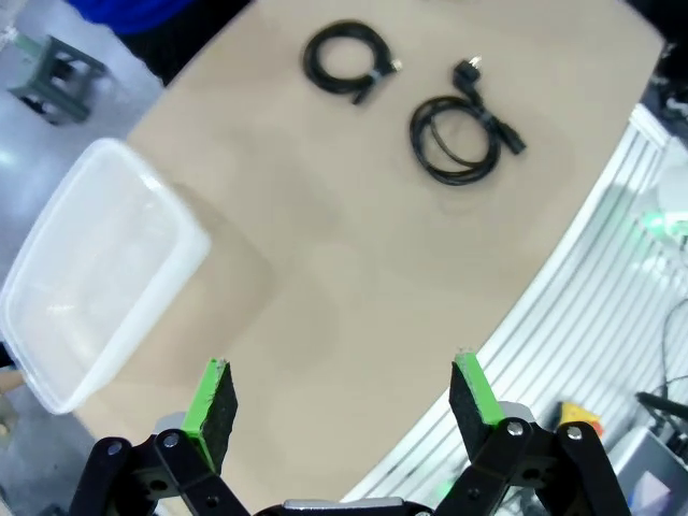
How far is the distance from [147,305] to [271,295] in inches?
6.25

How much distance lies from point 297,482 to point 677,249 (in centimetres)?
81.4

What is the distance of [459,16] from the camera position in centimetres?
50.1

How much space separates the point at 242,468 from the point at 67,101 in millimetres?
1744

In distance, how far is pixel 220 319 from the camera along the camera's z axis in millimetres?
501

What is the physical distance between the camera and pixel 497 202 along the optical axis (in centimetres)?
48.2

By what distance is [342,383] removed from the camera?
19.06 inches

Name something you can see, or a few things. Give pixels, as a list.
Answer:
- clear plastic bin (97, 269)

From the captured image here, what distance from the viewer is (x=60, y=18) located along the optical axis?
1.621 m

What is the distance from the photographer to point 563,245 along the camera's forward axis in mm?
607

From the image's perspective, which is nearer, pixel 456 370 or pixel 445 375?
pixel 456 370

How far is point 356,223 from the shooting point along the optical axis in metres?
0.495

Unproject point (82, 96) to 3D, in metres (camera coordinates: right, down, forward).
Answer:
(-1.246, -0.822, 1.449)

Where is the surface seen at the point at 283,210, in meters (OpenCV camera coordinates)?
(-0.077, -0.075, 0.503)

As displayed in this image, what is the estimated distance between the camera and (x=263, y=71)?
520mm

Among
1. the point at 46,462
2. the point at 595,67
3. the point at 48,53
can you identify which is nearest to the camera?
the point at 595,67

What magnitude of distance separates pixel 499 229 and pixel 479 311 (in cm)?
10.9

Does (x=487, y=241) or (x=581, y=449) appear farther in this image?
(x=487, y=241)
